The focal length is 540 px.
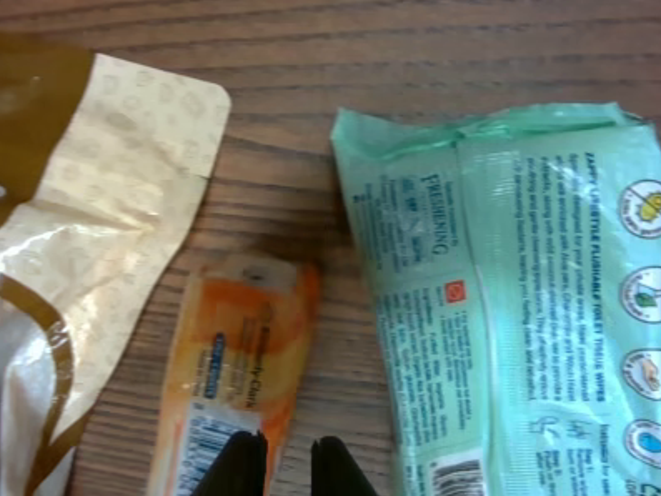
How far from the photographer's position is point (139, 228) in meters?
0.149

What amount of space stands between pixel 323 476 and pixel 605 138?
96mm

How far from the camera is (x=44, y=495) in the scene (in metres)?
0.161

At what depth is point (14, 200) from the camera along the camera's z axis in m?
0.142

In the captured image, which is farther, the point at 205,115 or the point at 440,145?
the point at 205,115

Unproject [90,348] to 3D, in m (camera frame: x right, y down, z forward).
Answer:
(-0.073, 0.031, 0.159)

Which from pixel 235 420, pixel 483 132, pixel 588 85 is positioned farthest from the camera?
pixel 588 85

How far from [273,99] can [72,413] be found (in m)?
0.117

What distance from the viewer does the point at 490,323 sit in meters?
0.136

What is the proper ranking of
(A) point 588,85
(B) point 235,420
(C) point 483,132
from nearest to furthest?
(B) point 235,420 → (C) point 483,132 → (A) point 588,85

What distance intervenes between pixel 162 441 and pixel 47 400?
0.226 ft

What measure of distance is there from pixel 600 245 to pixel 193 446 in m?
0.099

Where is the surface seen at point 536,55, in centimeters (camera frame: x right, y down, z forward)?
(5.6, -5.2, 15.3)

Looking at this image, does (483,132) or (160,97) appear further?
(160,97)

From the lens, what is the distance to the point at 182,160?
15.7 centimetres

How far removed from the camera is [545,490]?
0.141 m

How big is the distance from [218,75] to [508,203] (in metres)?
0.090

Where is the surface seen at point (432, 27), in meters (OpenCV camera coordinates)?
(0.028, -0.061, 0.154)

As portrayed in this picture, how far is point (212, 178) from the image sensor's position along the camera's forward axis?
162 millimetres

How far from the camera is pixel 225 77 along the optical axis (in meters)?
0.159

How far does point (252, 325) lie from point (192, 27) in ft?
0.325

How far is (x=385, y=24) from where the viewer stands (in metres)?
0.155

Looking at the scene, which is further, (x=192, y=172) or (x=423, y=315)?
(x=192, y=172)
